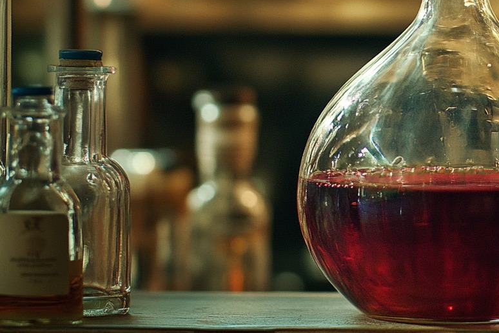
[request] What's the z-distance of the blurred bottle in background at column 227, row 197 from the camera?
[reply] ~126.0 centimetres.
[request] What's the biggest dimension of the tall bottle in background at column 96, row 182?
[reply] ~14.1 centimetres.
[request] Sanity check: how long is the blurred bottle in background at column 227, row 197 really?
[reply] ~15.1 centimetres.
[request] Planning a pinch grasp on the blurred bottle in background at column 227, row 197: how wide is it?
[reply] ~5.8 centimetres.
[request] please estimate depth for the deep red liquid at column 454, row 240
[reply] ~83.4 centimetres.
